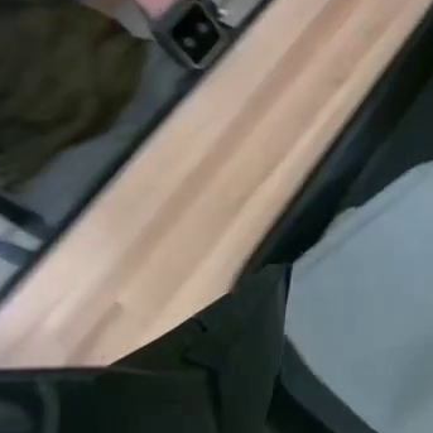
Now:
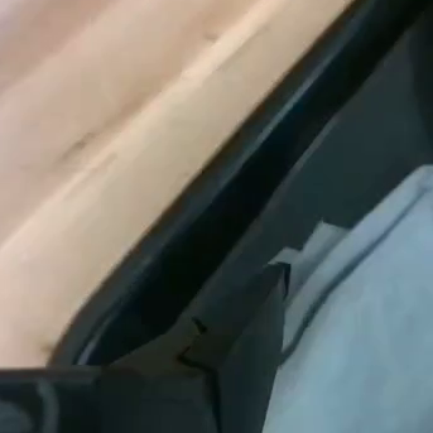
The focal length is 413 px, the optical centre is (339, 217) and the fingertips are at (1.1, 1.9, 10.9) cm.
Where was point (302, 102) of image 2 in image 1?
[360, 132]
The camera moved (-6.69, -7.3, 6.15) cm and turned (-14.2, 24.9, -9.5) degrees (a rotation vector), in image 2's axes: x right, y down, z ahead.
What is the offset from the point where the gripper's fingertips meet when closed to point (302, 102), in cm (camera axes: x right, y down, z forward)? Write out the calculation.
In image 1: (360, 132)
Lens distortion: small
Corrected for the turn = (360, 132) rotated by (14.2, -24.9, 9.5) degrees = (192, -6)
Shift in x = 192 - 302 = -110 px
Pixels from centre = 192 - 339 = -147 px
Depth = (focal length × move right - pixels from centre × move ahead) / shift = (413 × (-6.69) - (-147) × 6.15) / (-110) = (-2762.97 - (-904.05)) / (-110) = -1858.92 / (-110) = 16.9 cm
Right of the camera = (x - centre x) × depth / focal length = (302 - 339) × 16.9 / 413 = -1.5 cm
Down from the camera = (y - centre y) × depth / focal length = (102 - 217) × 16.9 / 413 = -4.7 cm
From the fingertips = (right, down, depth) - fingertips = (-1.5, -4.7, 16.9) - (1.1, 1.9, 10.9) = (-2.6, -6.6, 6.0) cm
Between the fingers? no
